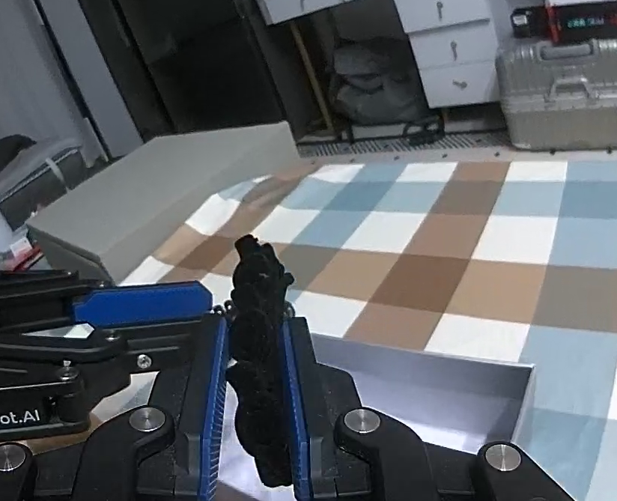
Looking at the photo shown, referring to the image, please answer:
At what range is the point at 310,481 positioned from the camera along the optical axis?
0.072 m

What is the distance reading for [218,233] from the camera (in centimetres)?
55.0

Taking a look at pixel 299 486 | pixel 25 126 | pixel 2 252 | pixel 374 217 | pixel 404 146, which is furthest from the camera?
pixel 25 126

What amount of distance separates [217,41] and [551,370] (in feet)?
6.952

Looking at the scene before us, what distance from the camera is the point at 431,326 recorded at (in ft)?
1.020

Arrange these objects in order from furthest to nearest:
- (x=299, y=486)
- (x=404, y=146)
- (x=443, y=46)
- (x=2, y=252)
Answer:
1. (x=404, y=146)
2. (x=443, y=46)
3. (x=2, y=252)
4. (x=299, y=486)

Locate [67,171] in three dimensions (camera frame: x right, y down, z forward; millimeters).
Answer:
(-966, -309, 1655)

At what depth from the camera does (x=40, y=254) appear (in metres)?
0.973

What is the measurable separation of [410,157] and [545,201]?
1.262m

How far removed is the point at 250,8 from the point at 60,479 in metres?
2.096

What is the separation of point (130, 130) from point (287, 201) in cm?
273.7

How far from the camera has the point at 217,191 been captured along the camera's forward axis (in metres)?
0.607

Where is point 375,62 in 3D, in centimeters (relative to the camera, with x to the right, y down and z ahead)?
(30.5, -80.4, 187.2)

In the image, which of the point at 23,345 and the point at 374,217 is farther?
the point at 374,217

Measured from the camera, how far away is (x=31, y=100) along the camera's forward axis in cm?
282.4

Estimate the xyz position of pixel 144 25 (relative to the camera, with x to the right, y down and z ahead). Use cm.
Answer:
(-89.3, -125.0, 223.2)

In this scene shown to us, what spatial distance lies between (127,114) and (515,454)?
3159mm

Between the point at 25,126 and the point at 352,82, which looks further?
the point at 25,126

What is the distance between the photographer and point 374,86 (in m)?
1.889

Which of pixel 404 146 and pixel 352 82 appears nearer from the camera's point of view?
pixel 404 146

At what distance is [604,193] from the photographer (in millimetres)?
352

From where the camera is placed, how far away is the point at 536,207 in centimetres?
37.6

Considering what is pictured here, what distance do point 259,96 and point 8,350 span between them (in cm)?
209.3
